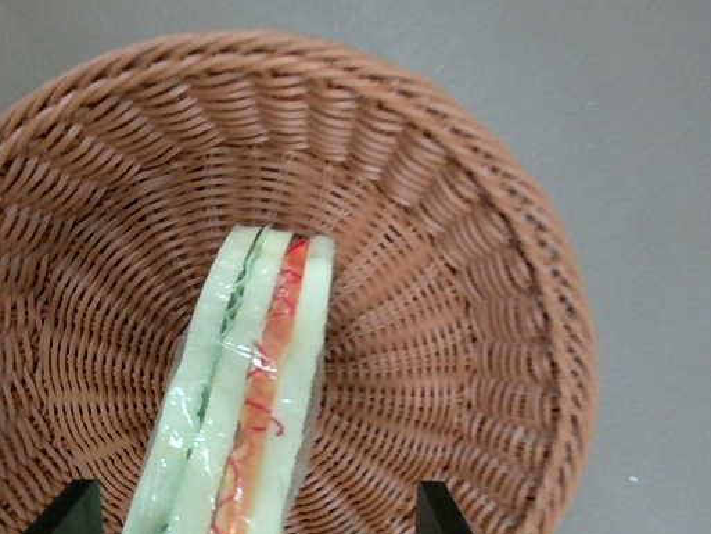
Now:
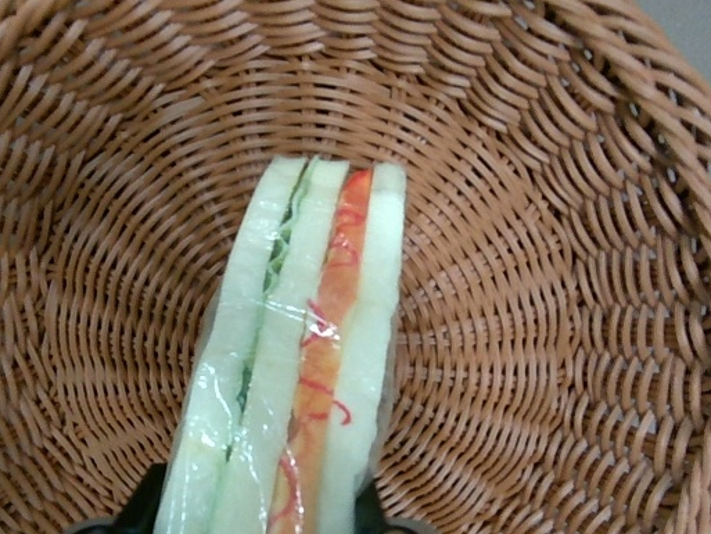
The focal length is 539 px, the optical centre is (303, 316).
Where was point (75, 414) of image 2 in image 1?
[63, 429]
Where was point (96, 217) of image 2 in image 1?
[84, 267]
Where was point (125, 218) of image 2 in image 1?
[108, 269]
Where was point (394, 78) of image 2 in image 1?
[323, 164]
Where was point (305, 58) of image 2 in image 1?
[254, 147]
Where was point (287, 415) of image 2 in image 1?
[234, 427]
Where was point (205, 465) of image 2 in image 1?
[172, 461]
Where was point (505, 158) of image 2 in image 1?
[411, 226]
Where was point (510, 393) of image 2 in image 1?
[419, 411]
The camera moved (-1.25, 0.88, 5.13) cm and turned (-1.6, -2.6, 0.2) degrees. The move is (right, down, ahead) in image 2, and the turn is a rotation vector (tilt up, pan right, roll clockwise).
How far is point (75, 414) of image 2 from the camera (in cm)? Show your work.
In image 1: (63, 429)
Lens distortion: small
Corrected for the turn = (63, 429) rotated by (1.6, 2.6, -0.2) degrees = (93, 412)
Shift in x = 93 - 75 = 18 px
Pixels from centre = 93 - 303 = -210 px
Depth = (focal length * move right - pixels from centre * move ahead) / shift = (539 * (-1.25) - (-210) * 5.13) / 18 = (-673.75 - (-1077.3)) / 18 = 403.55 / 18 = 22.4 cm
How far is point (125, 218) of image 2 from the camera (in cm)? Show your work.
In image 1: (108, 269)
Lens distortion: small
Corrected for the turn = (108, 269) rotated by (1.6, 2.6, -0.2) degrees = (135, 255)
Shift in y = 255 - 218 = 37 px
Pixels from centre = 255 - 316 = -61 px
Depth = (focal length * move down - pixels from centre * move ahead) / shift = (539 * 0.88 - (-61) * 5.13) / 37 = (474.32 - (-312.93)) / 37 = 787.25 / 37 = 21.3 cm
